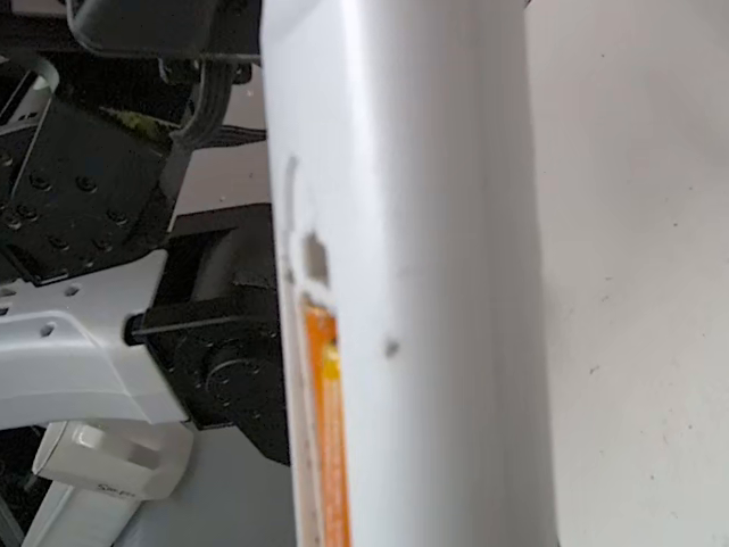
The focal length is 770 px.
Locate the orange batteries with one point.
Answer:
[328, 474]

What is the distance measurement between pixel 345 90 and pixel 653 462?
23.4cm

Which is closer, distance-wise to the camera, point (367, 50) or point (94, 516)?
point (367, 50)

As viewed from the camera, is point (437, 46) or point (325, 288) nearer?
point (437, 46)

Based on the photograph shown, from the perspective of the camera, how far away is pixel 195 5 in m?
0.126

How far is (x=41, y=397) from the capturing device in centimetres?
33.2

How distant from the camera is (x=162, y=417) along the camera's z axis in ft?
1.086

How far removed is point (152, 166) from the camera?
0.813 feet

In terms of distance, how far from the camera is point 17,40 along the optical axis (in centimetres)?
15.4

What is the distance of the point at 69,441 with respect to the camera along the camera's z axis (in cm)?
66.9

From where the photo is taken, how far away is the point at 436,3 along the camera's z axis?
7.0cm

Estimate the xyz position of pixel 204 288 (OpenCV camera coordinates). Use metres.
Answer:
(-0.061, 0.005, 0.323)

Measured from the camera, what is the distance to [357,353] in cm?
8.1

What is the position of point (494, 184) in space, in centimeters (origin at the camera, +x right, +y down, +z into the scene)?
(1.3, -0.8, 7.3)

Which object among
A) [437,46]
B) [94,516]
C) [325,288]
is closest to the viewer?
[437,46]

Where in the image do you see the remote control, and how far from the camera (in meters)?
(409,167), 0.072 meters

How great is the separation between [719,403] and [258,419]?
178mm

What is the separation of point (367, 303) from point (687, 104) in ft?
0.988
